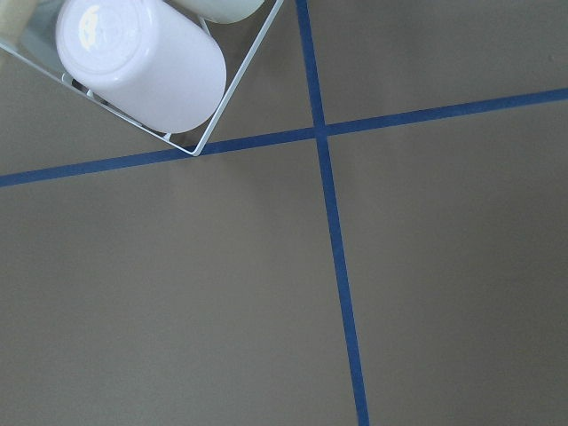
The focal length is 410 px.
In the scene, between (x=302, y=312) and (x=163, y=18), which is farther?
(x=302, y=312)

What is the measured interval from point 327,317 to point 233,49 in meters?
0.249

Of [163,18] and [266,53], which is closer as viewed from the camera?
[163,18]

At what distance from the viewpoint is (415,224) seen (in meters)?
0.359

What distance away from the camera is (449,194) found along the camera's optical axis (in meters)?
0.358

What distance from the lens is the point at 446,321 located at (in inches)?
14.17

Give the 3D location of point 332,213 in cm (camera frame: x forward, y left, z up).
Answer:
(36.2, -4.2, 0.2)

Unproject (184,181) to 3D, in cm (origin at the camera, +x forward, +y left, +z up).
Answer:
(36.5, 8.9, 3.0)

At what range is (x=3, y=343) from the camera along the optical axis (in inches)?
14.69

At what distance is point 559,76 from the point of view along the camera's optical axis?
35.3 centimetres

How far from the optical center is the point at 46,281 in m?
0.371

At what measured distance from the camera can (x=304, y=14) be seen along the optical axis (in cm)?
36.0

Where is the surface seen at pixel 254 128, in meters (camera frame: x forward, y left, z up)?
(0.363, 0.027, 0.077)

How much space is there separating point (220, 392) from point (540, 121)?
36.6 centimetres

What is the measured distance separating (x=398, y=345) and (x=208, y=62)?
0.908 ft

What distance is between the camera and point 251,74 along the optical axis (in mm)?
362

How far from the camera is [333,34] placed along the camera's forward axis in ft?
1.178

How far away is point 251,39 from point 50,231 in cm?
24.7

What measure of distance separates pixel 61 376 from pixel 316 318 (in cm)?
23.6

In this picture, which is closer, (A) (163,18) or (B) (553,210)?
(A) (163,18)

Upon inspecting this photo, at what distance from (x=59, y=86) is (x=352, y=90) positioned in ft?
0.855
